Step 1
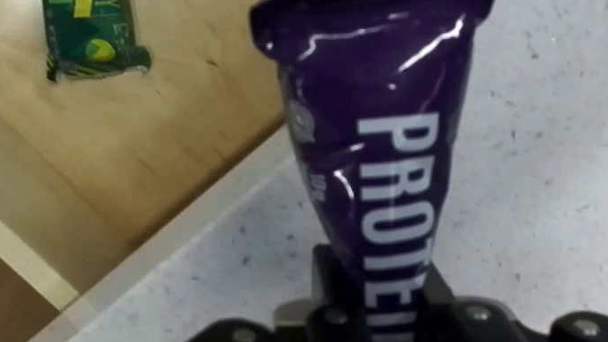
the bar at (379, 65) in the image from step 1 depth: 12 cm
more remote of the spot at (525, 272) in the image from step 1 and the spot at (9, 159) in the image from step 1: the spot at (9, 159) in the image from step 1
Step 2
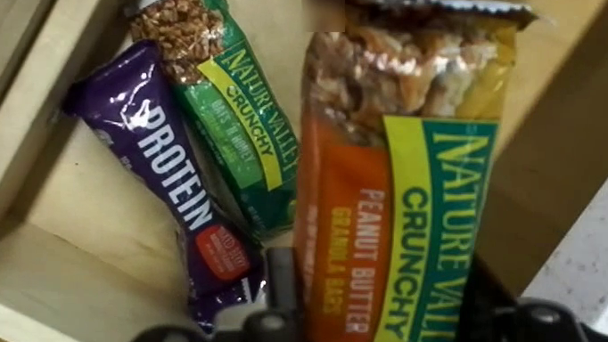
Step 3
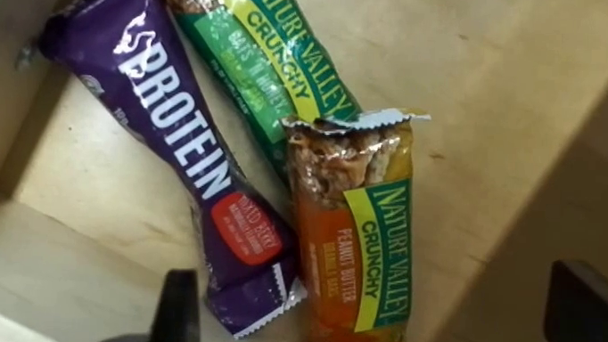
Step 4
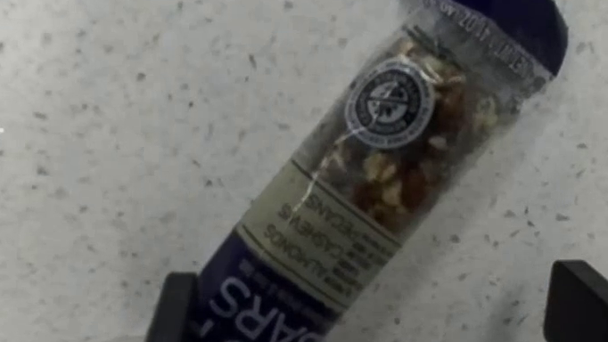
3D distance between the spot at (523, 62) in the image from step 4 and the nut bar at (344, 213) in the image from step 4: 5 cm
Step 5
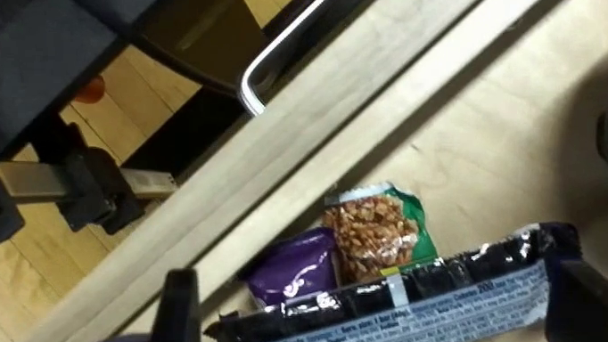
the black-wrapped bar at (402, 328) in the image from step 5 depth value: 27 cm
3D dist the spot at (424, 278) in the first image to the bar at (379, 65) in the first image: 5 cm
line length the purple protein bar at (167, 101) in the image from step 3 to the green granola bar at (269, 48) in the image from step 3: 4 cm
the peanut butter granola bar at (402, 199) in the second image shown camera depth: 14 cm
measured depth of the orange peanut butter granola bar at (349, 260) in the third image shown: 24 cm
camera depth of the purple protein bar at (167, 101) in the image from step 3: 23 cm
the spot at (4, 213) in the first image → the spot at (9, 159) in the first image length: 5 cm
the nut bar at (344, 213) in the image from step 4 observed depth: 15 cm
